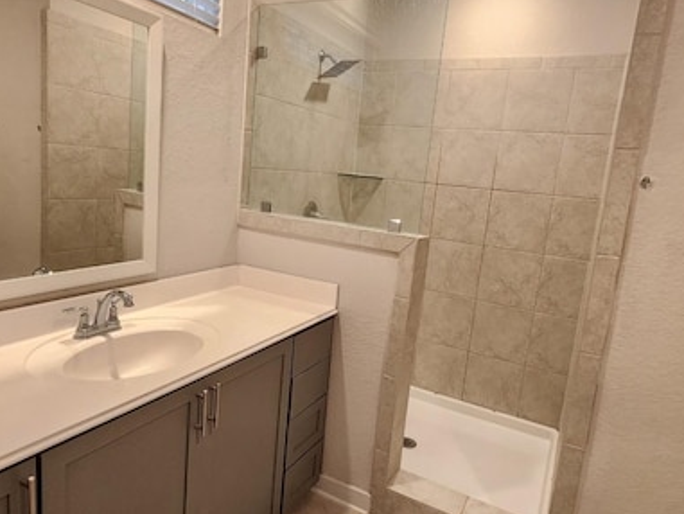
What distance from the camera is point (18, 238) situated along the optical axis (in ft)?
4.22

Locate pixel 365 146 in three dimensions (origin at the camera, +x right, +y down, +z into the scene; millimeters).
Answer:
(110, -525, 2233)

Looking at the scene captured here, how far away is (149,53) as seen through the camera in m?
1.52

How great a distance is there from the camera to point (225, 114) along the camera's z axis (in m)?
1.87

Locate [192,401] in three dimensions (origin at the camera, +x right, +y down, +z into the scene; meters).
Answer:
(-0.39, 0.37, 1.22)

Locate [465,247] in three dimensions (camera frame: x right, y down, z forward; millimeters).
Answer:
(670, -55, 2559)

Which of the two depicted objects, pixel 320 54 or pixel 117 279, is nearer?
pixel 117 279

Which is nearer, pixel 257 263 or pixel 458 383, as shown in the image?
pixel 257 263

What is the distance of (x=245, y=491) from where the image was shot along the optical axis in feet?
4.88

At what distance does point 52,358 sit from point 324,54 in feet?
5.38

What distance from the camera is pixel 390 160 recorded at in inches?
84.1

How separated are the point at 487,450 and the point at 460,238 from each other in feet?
3.60

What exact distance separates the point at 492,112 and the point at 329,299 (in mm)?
1345

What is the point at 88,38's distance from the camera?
138cm

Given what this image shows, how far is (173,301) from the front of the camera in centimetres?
176

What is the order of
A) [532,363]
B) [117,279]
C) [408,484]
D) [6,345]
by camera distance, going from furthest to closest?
[532,363] > [408,484] > [117,279] > [6,345]

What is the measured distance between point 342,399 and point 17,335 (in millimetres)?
1126

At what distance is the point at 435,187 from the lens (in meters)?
2.59

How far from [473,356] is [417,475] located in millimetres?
860

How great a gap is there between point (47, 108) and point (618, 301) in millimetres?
1727

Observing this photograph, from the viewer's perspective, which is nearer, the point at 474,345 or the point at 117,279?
the point at 117,279

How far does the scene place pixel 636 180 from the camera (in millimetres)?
1311

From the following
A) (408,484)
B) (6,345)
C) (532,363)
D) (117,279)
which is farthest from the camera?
(532,363)
